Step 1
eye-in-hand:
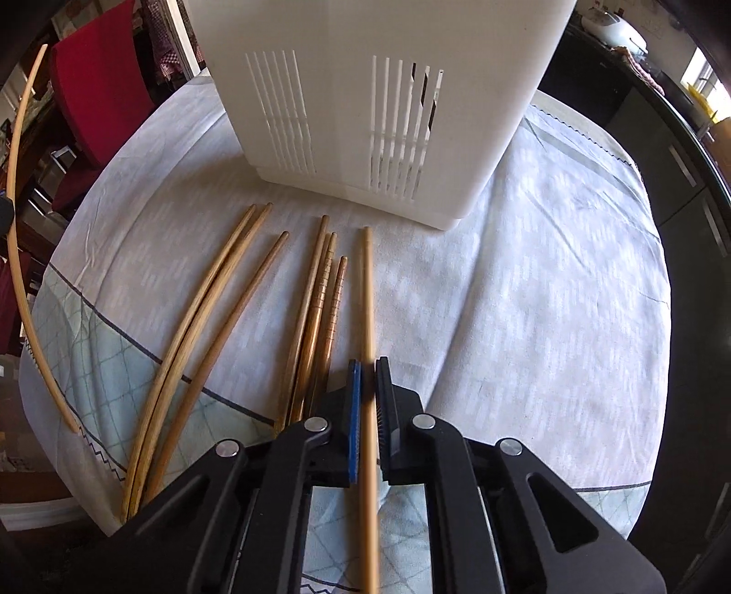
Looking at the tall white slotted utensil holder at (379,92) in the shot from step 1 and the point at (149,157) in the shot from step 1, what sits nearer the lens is the tall white slotted utensil holder at (379,92) in the shot from step 1.
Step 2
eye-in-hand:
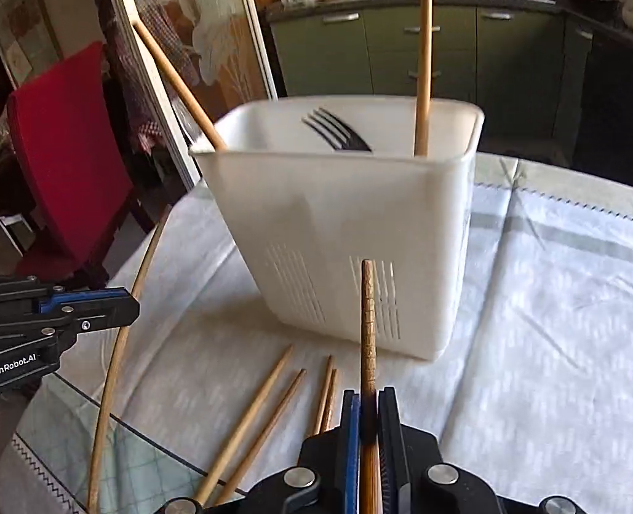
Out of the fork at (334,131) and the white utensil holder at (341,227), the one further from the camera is the fork.
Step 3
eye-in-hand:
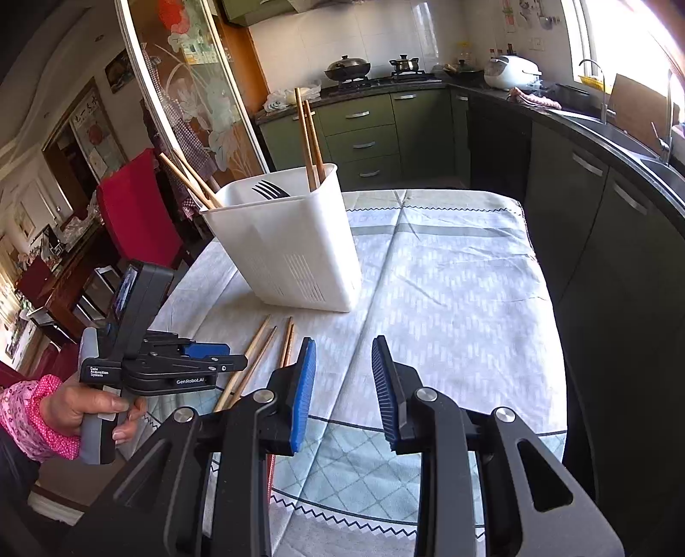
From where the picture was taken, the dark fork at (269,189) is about 25.9cm away.
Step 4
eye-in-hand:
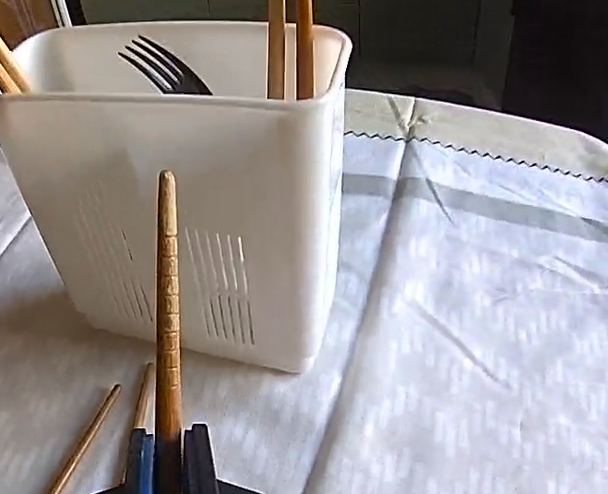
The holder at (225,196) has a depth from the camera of 20.0cm.
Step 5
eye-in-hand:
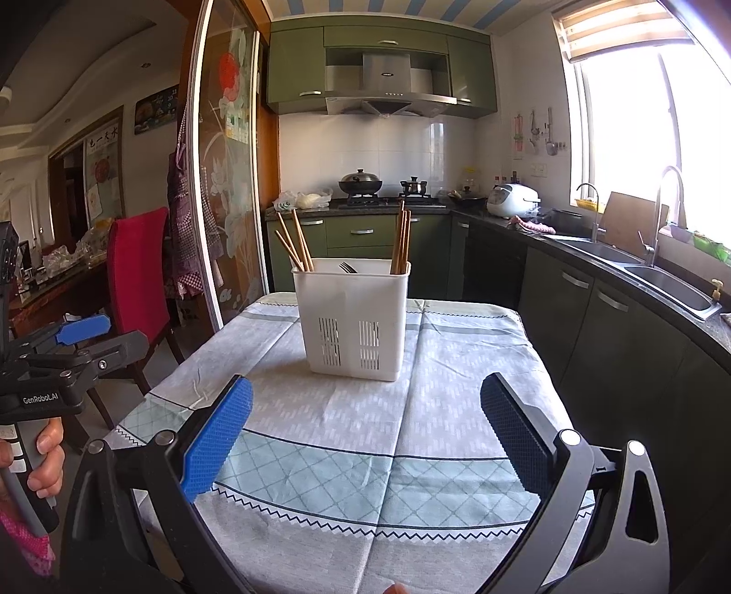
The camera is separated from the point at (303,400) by 34.7cm.
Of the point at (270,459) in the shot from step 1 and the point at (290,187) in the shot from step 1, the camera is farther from the point at (290,187) in the shot from step 1.
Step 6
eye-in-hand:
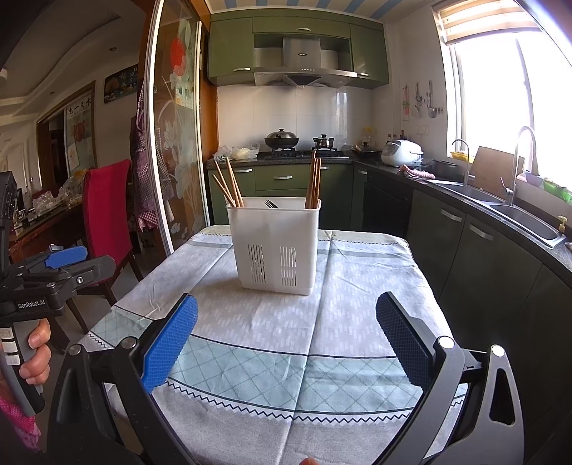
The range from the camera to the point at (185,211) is 129.3cm.
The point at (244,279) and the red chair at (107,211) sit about 97.3cm from each other.
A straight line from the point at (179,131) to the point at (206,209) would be 74.3cm long.
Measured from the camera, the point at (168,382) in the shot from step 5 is 36.4cm away.
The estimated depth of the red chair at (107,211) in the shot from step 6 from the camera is 84.9cm.
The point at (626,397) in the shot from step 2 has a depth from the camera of 17.2cm.
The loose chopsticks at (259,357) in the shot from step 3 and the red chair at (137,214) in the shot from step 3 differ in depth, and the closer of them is the loose chopsticks.
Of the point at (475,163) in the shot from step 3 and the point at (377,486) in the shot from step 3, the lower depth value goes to the point at (377,486) in the shot from step 3.
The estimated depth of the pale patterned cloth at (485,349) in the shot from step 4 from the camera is 27.3cm.
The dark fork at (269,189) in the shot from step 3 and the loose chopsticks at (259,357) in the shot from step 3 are 18.8cm apart.
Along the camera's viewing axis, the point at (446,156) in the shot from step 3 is 158.5cm out.
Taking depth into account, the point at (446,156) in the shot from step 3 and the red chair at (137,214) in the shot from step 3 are 186.4cm apart.
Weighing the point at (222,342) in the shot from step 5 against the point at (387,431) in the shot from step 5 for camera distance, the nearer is the point at (387,431) in the shot from step 5.
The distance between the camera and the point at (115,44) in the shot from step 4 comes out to 22.4cm.
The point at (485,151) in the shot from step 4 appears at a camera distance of 39.4cm.
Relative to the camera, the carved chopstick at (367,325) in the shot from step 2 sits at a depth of 13.5cm.
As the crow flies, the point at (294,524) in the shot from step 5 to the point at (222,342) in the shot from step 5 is 37.4cm.
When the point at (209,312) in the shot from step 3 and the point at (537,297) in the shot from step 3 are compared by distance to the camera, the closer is the point at (537,297) in the shot from step 3.
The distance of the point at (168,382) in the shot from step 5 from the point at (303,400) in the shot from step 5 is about 23.7cm.
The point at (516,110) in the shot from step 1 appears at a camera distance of 6.6cm.
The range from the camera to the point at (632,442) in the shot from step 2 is 15.0cm.
